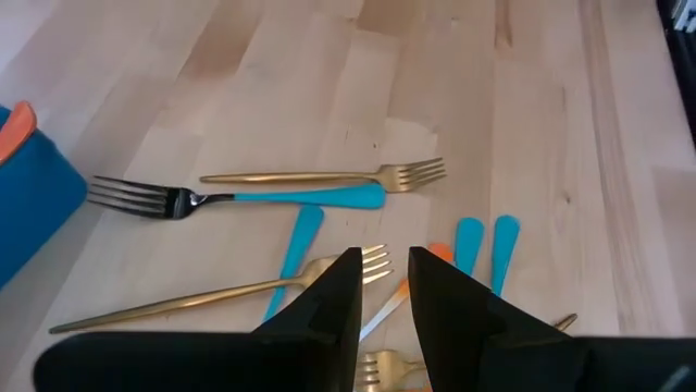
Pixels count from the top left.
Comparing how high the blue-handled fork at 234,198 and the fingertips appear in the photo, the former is higher.
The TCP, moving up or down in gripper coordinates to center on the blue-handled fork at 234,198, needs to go 0.033 m down.
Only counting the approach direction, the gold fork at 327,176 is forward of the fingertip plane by 0.166 m.
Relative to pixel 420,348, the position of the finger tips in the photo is higher.
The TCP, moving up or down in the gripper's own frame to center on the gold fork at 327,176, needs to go 0.022 m down.
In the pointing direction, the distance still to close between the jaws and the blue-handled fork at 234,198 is 0.148 m.
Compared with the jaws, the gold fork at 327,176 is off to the left.
